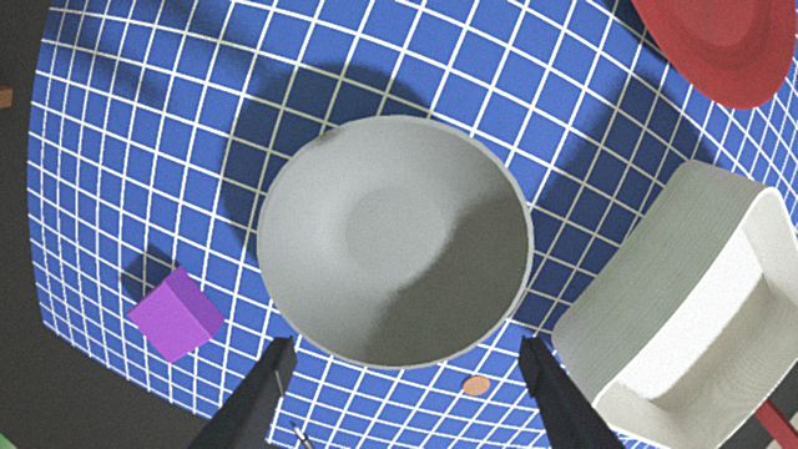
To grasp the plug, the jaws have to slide left.
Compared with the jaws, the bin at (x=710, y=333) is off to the right.
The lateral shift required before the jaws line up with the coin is 5.9 cm to the right.
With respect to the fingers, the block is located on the left.
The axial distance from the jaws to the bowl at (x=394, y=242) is 12.3 cm.
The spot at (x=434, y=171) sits 12.4 cm from the gripper's fingertips.
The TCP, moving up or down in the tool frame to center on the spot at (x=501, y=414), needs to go 18.7 cm down.
